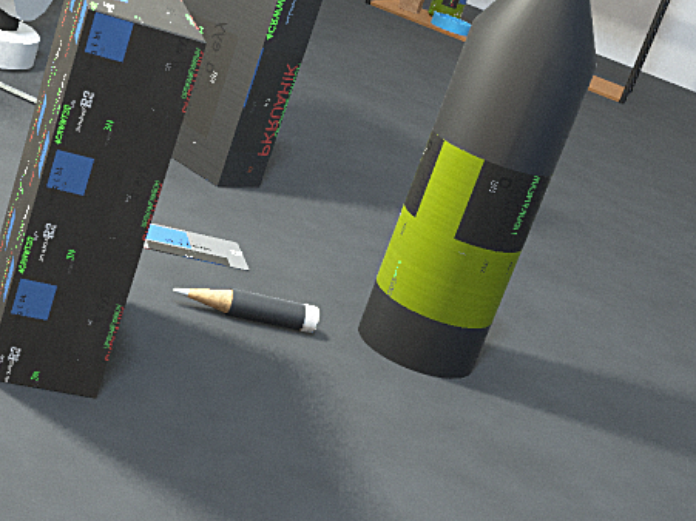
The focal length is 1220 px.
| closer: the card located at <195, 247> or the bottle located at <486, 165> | bottle |
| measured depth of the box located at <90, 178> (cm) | 60.5 |
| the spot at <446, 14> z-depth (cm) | 279.5 |
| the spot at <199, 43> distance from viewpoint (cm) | 59.1 |
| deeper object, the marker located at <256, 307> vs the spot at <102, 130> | marker located at <256, 307> |
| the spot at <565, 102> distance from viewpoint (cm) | 78.5 |
